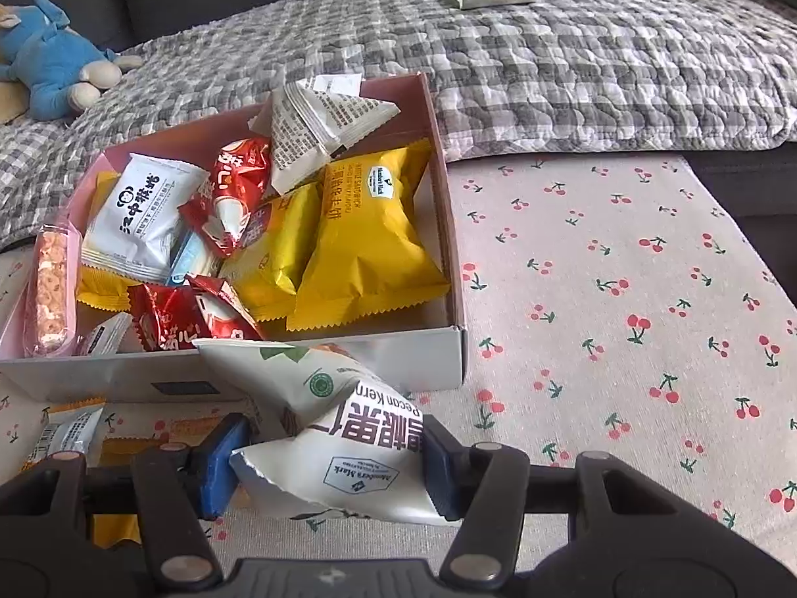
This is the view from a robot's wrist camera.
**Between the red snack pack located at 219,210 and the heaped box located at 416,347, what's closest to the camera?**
The heaped box.

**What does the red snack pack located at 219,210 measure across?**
0.031 meters.

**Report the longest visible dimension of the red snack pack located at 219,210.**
0.064 meters.

